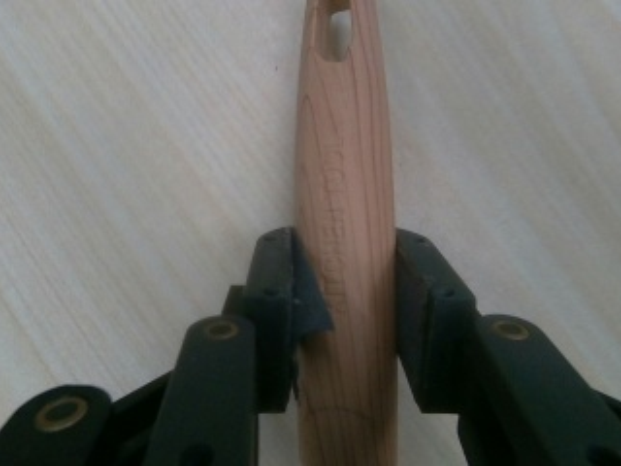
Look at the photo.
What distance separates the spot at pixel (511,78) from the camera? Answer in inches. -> 5.0 in
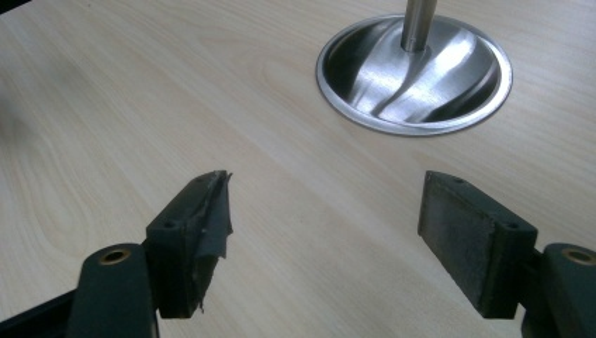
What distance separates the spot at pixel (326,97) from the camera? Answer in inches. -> 9.2 in
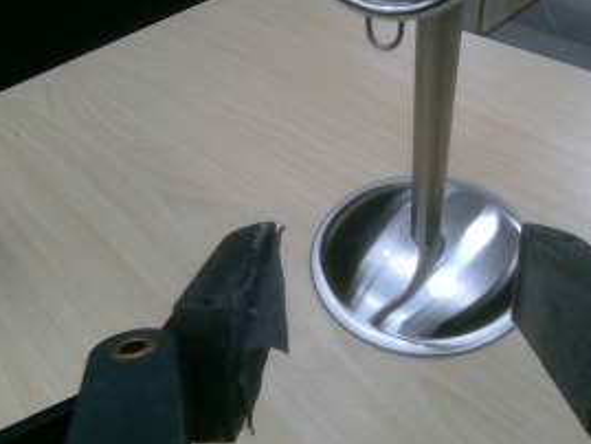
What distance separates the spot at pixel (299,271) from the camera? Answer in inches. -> 12.4 in
